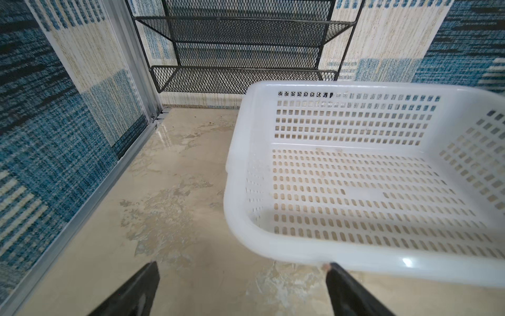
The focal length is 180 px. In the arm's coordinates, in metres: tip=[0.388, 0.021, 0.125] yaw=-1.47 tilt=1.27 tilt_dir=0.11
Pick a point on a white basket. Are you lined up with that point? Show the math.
White basket: at (365, 169)
Spot straight below the gripper: (244, 298)
Offset right in the picture ≈ 0.200 m
Offset up in the picture ≈ 0.155 m
Picture right, in the arm's axes = (cos(yaw), sin(yaw)) = (cos(-1.47), sin(-1.47)) = (0.101, -0.995)
Picture up, in the arm's axes = (-sin(yaw), cos(yaw)) = (0.995, 0.101)
Move = offset right * picture right + offset up * picture up = 0.200 * (0.101, -0.995) + 0.155 * (0.995, 0.101) = (0.174, -0.183) m
Goal = tip + move = (0.388, 0.021) + (0.174, -0.183) = (0.562, -0.162) m
Distance to move = sqrt(0.174^2 + (-0.183)^2) = 0.253 m
Lined up (within 0.02 m)? 0.253 >= 0.02, so no
